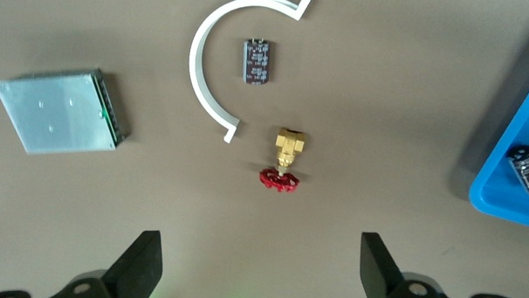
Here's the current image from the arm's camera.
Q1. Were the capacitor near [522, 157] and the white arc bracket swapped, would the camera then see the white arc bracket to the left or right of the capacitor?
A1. Right.

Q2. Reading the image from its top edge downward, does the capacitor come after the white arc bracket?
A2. Yes.

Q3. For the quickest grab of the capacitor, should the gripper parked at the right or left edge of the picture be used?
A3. Right.

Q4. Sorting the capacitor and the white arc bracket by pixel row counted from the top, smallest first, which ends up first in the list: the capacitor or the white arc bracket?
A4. The white arc bracket.

